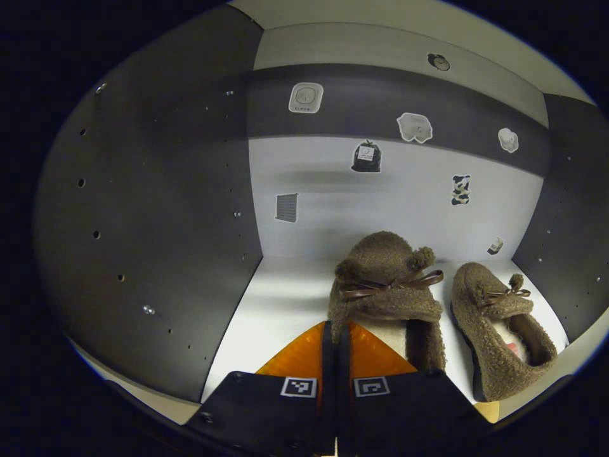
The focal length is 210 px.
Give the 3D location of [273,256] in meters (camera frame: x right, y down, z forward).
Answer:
(-0.053, 0.054, 0.337)

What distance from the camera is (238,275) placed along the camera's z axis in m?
0.250

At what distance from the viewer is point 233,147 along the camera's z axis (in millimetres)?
208

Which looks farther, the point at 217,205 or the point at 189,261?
the point at 217,205

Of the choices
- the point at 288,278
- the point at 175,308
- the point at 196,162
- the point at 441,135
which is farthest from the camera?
the point at 288,278

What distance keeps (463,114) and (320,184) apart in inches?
9.29

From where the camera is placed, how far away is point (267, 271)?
30.8 cm

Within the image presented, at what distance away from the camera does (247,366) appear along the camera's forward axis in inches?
6.15

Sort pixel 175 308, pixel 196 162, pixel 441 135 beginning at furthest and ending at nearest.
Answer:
pixel 441 135, pixel 196 162, pixel 175 308

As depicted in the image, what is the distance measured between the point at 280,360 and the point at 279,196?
0.233 m

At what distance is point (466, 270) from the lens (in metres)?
0.196

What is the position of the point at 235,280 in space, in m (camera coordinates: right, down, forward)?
(-0.089, 0.073, 0.238)

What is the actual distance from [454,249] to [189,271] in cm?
38.3

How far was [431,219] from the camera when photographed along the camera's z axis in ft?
0.866

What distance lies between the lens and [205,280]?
174 mm

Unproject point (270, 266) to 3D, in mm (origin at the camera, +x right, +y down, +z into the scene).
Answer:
(-56, 70, 321)

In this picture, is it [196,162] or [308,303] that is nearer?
[196,162]

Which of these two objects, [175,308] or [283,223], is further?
[283,223]

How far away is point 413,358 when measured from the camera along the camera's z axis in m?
0.100

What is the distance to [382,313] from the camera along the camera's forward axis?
0.360 ft

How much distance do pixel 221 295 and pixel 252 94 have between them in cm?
27.5

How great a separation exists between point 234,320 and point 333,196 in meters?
0.223

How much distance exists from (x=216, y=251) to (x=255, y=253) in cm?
11.0
